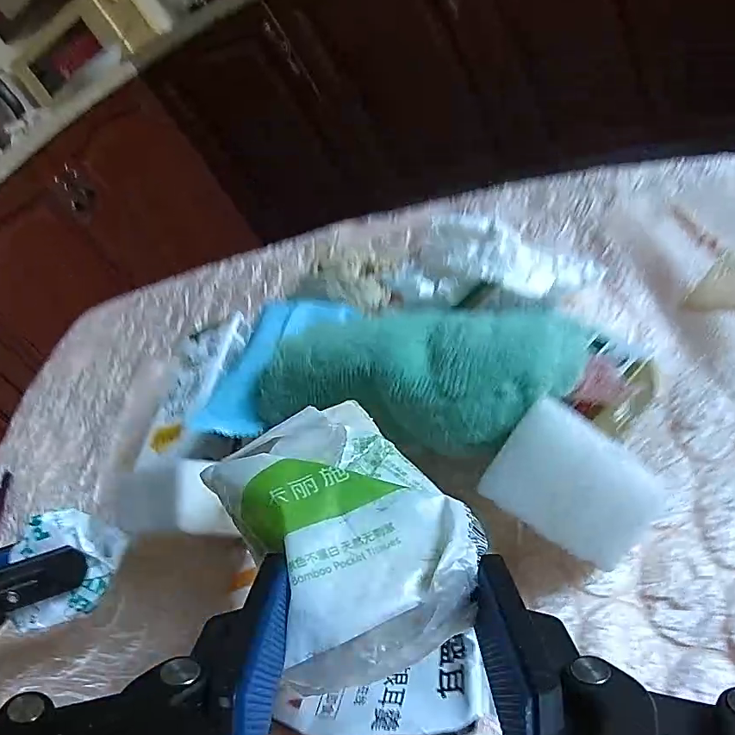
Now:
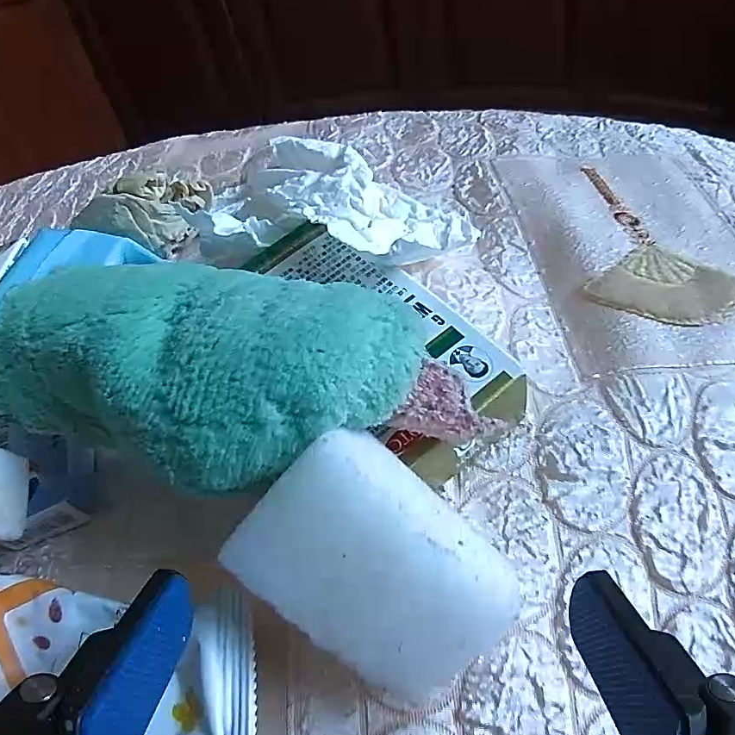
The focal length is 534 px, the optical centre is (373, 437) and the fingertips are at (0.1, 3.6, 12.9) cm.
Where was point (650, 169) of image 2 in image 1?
[719, 197]
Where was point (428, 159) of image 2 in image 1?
[554, 221]
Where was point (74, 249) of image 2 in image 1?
[307, 314]
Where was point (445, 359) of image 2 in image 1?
[600, 355]
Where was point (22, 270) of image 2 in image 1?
[269, 333]
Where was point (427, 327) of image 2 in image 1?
[584, 338]
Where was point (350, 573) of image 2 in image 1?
[568, 488]
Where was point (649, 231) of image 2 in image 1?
[724, 247]
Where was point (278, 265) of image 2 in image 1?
[471, 311]
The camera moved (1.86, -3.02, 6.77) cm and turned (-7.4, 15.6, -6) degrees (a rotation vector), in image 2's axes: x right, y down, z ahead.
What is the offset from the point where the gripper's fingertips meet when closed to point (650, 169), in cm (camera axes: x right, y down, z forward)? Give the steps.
Match in image 1: (719, 197)
Lens distortion: too large to triangulate
Depth by eye ≈ 20.7 cm
Right of the camera ≈ 13.3 cm
Down from the camera ≈ -12.9 cm
Offset = (right, down, depth) - fingertips = (13.3, -12.9, 20.7) - (0.1, 3.6, 12.9) = (13.2, -16.5, 7.8) cm
Between the fingers? no
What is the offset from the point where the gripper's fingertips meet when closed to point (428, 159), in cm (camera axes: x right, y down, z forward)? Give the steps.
Match in image 1: (554, 221)
Lens distortion: too large to triangulate
Depth by eye ≈ 23.0 cm
Right of the camera ≈ 2.6 cm
Down from the camera ≈ -13.3 cm
Offset = (right, down, depth) - fingertips = (2.6, -13.3, 23.0) - (0.1, 3.6, 12.9) = (2.5, -16.9, 10.1) cm
Between the fingers? no
